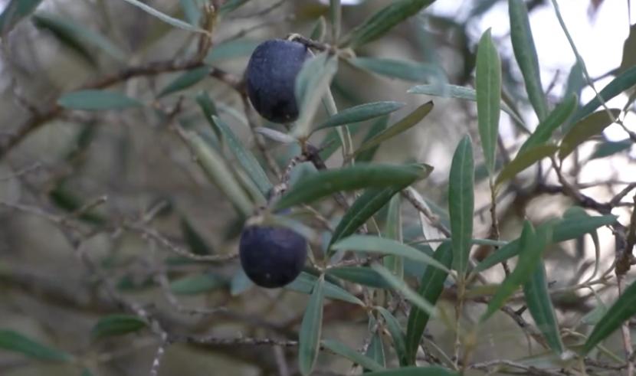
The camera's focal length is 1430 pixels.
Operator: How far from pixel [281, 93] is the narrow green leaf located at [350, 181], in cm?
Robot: 4.6 cm
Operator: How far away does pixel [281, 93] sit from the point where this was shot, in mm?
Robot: 339 mm
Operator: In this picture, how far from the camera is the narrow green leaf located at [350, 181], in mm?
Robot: 301 mm
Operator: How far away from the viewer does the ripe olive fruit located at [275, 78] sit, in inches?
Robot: 13.3 in
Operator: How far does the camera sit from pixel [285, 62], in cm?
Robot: 33.9 cm
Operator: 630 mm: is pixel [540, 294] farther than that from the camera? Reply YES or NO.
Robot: NO
